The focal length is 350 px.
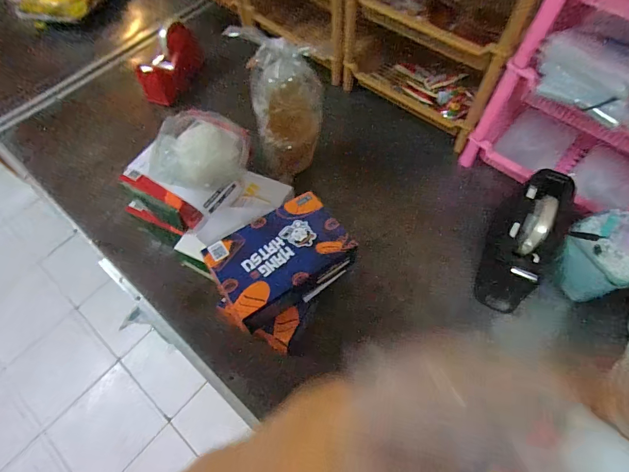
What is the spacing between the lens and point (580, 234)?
0.48 metres

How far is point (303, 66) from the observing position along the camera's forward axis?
50.6 centimetres

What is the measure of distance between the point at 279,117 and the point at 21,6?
882 millimetres

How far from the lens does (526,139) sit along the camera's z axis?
0.66 m

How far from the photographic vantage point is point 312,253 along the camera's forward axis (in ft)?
1.52

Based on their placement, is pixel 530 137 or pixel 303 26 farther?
pixel 303 26

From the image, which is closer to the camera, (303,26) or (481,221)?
(481,221)

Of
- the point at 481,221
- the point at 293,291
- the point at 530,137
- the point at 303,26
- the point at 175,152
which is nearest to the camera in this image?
the point at 293,291

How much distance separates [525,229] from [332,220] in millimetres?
274

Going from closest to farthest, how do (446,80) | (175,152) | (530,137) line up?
1. (175,152)
2. (530,137)
3. (446,80)

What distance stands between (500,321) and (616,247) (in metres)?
0.18

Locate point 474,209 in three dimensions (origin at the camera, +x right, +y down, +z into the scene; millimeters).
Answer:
(273, -45, 606)

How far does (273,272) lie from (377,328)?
211mm

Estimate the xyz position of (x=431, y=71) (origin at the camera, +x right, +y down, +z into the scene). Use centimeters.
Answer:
(24.2, -33.9, 73.0)

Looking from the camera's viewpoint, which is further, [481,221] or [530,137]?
[530,137]

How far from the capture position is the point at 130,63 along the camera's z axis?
824mm

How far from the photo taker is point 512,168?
1.942 feet

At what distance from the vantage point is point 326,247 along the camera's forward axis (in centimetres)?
46.7

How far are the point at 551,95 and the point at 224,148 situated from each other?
0.44 metres

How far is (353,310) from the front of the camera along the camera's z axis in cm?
57.2

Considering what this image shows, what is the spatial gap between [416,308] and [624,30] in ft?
1.51

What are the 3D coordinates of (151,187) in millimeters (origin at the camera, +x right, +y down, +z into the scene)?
(-236, -70, 511)

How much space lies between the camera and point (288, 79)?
1.637 ft
